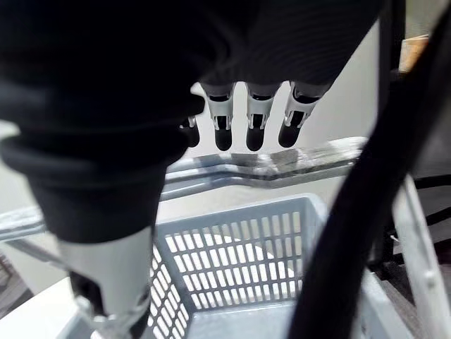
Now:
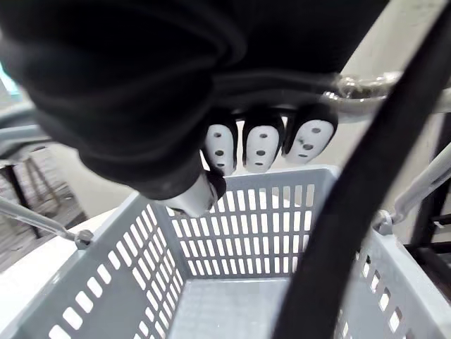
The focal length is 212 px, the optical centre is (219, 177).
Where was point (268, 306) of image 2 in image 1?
out of view
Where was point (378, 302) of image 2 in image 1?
out of view
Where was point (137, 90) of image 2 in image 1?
on the gripper
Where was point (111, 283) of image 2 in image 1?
out of view
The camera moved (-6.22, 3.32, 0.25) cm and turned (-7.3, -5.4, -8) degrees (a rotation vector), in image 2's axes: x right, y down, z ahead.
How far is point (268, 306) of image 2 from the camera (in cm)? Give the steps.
In image 1: out of view, so can't triangulate
Estimated depth ≈ 29.7 cm
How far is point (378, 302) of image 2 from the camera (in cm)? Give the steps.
In image 1: out of view, so can't triangulate
Estimated depth ≈ 13.7 cm
